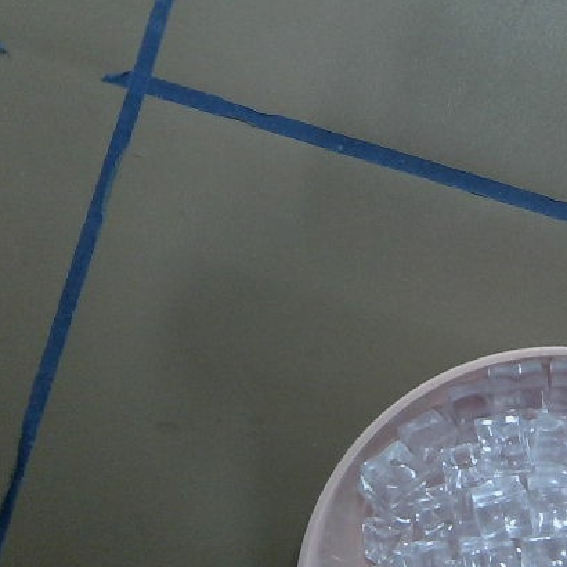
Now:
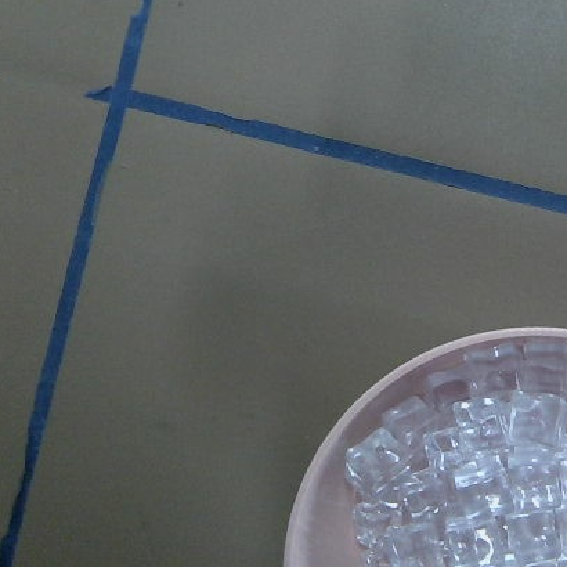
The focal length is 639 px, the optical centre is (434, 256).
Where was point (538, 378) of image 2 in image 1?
[562, 397]
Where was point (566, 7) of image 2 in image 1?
out of view
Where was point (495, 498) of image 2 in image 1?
[513, 519]
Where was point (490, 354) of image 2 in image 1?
[513, 370]
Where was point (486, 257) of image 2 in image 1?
[508, 269]
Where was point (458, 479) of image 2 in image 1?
[475, 498]
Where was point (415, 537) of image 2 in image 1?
[427, 556]
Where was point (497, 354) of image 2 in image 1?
[520, 371]
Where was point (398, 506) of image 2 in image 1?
[410, 522]
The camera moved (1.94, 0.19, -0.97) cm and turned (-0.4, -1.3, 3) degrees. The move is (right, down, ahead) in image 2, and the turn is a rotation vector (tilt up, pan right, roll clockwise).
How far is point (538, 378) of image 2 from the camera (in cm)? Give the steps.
Match in image 1: (562, 397)
Lens distortion: small
Without the rotation = (562, 397) rotated by (0.4, 1.3, -3) degrees = (584, 386)
Shift in x = 584 - 538 = 46 px
Pixels from centre = 584 - 434 = 150 px
Depth = (focal length * move right - pixels from centre * move ahead) / shift = (639 * 1.94 - 150 * (-0.97)) / 46 = (1239.66 - (-145.5)) / 46 = 1385.16 / 46 = 30.1 cm
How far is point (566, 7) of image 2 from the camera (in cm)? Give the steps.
Match in image 1: out of view, so can't triangulate
Estimated depth ≈ 35.2 cm
